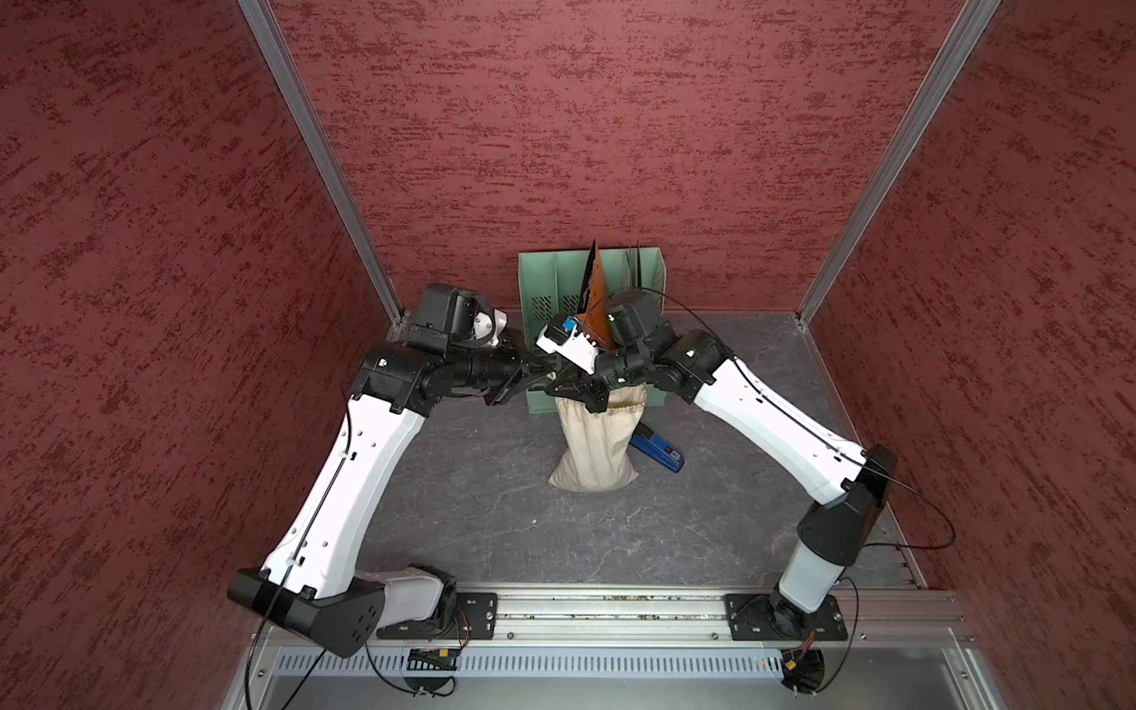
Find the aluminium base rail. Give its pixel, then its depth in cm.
(543, 632), 74.4 cm
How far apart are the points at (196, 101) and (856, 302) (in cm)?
133.2
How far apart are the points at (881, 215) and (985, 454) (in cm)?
54.4
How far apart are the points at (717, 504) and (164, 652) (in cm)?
90.6
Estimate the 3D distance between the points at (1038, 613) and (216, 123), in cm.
143.7
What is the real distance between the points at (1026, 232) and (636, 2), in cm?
71.1
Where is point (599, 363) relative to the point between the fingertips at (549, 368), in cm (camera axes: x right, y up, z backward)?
7.5, 0.9, 4.5
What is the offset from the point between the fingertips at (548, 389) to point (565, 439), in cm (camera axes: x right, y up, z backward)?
2.7, -9.1, -5.2
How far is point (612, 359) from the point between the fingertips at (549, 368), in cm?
10.9
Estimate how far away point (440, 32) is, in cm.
74.2
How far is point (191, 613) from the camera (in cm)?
62.1
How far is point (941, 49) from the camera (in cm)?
76.8
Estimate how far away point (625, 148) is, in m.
0.90
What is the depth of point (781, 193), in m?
0.98
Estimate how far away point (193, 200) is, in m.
0.62
